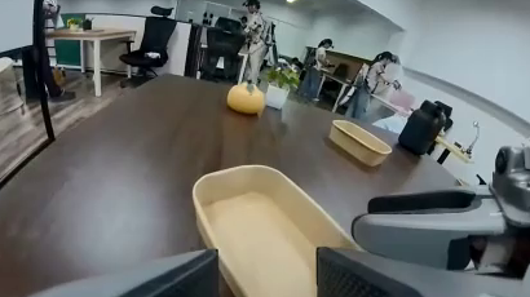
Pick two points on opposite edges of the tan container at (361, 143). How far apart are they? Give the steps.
Actual size ≈ 15.6 cm
Opposite edges: (332, 125), (384, 159)
Size in the image = sqrt((384 - 332)^2 + (159 - 125)^2) = 62 px
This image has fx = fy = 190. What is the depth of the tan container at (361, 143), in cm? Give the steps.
Depth = focal length * actual size / size in the image = 190 * 15.6 / 62 = 47.8 cm
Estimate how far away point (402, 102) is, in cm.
269.6
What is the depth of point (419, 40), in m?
2.53
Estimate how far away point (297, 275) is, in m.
0.17
